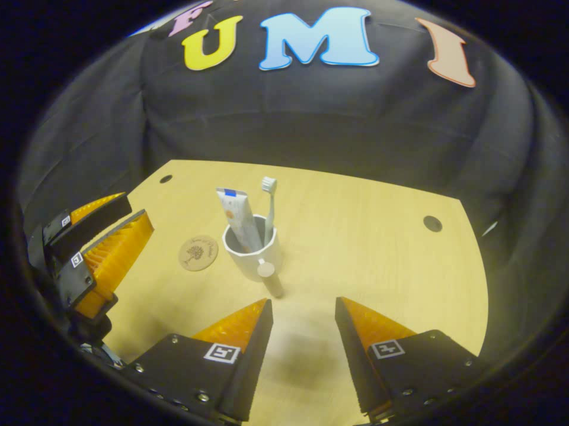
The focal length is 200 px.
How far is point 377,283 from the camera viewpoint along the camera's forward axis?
0.276m

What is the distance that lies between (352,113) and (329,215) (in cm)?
31.8

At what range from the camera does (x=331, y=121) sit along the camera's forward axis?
0.457 metres

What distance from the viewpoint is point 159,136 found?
0.727m

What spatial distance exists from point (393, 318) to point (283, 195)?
404 mm

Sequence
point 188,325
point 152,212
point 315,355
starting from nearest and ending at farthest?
point 315,355
point 188,325
point 152,212

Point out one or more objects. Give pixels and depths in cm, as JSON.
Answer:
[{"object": "white cup", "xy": [251, 255], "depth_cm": 23.5}, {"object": "toothbrush", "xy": [270, 186], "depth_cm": 20.6}, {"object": "toothpaste tube", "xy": [237, 216], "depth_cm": 23.9}, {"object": "round wooden coaster", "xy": [197, 252], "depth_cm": 36.4}, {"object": "wooden desktop", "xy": [371, 260], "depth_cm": 31.5}]

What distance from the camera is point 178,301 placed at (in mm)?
280

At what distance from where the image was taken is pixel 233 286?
0.306 metres

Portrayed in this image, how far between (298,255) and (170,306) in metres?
0.279

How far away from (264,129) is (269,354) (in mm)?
639

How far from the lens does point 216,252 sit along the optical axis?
1.187ft

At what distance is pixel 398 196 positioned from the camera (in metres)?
0.445

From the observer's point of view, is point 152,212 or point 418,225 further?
point 152,212

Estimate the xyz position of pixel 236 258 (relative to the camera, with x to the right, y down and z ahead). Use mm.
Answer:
(-69, 71, 254)

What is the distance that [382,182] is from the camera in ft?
1.636

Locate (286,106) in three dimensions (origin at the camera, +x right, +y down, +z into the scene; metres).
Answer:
(-0.001, -0.353, 0.472)

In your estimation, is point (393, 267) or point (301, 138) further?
point (301, 138)
